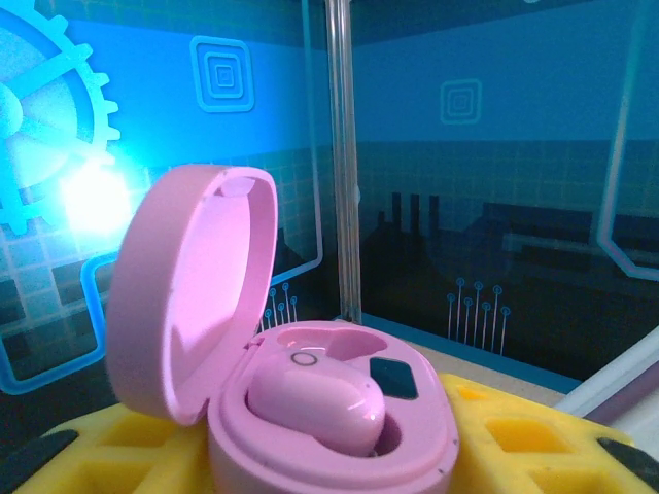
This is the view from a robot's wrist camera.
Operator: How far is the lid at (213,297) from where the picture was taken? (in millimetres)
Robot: Around 84 millimetres.
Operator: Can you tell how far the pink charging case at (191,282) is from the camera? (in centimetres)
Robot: Around 7.2 centimetres.
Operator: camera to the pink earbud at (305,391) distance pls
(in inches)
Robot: Around 2.3 inches.
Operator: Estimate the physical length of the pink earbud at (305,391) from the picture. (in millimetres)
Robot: Around 21 millimetres.
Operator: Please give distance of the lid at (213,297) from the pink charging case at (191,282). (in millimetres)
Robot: Around 12 millimetres.
